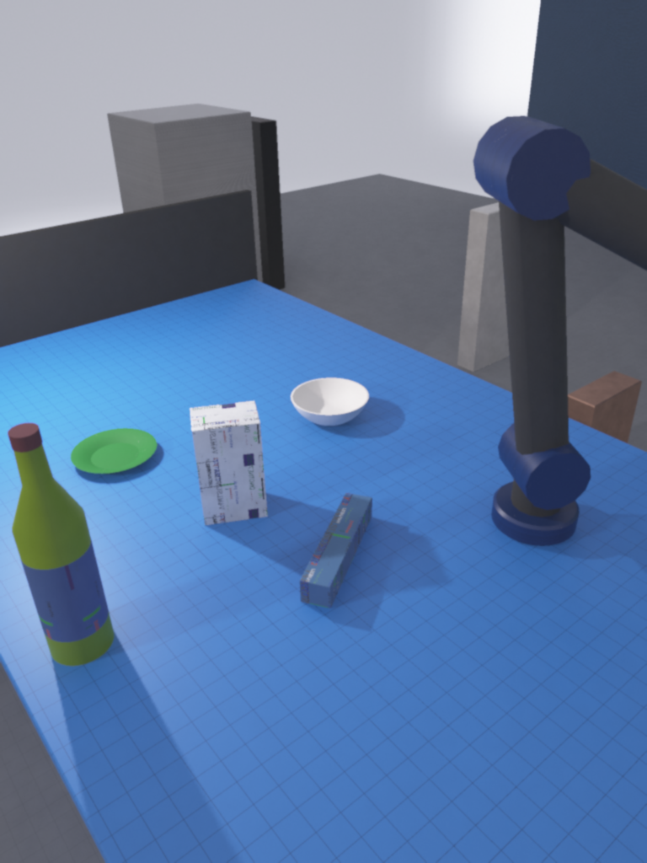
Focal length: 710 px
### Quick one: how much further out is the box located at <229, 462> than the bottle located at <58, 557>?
From the camera, the box located at <229, 462> is more distant than the bottle located at <58, 557> by 25.4 cm.

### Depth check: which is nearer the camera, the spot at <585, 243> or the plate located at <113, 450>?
Of the spot at <585, 243> and the plate located at <113, 450>, the camera is closer to the plate located at <113, 450>.

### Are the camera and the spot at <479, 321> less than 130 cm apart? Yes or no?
No.

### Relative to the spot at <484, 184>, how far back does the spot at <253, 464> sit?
Along the viewing axis, the spot at <253, 464> lies beyond the spot at <484, 184> by 21.8 cm.

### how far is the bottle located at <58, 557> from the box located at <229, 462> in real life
Between the box located at <229, 462> and the bottle located at <58, 557>, the distance is 30.8 cm.

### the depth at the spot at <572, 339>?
The camera's distance to the spot at <572, 339> comes out to 346.4 cm.

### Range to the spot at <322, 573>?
The photo places the spot at <322, 573> at a depth of 90.8 cm.

